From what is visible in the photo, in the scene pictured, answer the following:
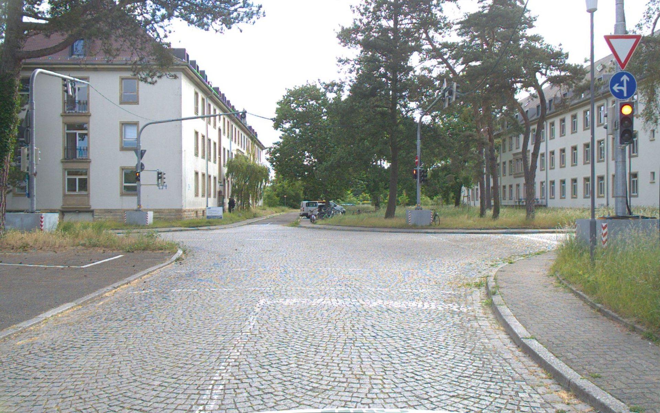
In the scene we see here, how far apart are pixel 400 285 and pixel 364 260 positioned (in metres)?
4.47

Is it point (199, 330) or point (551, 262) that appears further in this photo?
point (551, 262)

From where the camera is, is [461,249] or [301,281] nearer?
[301,281]

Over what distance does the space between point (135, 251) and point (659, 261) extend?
13826mm

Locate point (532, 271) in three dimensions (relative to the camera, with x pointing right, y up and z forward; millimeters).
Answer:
(4462, -1463, 12562)

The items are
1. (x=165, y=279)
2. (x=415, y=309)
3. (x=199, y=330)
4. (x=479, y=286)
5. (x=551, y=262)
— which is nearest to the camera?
(x=199, y=330)

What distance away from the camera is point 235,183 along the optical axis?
74.2 metres

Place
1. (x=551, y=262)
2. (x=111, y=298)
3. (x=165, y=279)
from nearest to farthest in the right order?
(x=111, y=298) < (x=165, y=279) < (x=551, y=262)

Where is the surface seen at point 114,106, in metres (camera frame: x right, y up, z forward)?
(-17.71, 7.35, 44.48)

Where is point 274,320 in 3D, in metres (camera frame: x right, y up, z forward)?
(-0.81, -1.49, 7.35)

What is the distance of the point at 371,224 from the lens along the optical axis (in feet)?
117

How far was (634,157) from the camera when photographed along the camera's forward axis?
51.1 m

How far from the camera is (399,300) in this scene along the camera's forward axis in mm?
9093

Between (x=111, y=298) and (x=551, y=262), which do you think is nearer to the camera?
(x=111, y=298)

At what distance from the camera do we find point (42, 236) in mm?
19159

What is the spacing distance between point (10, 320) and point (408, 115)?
1488 inches

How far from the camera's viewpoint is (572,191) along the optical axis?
2506 inches

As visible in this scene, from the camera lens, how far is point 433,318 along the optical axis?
7.78 meters

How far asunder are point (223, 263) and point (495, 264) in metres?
7.18

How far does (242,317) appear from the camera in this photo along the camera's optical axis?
24.8 feet

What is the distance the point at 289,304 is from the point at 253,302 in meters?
0.64

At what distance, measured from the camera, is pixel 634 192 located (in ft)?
169

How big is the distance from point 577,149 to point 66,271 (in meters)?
60.3
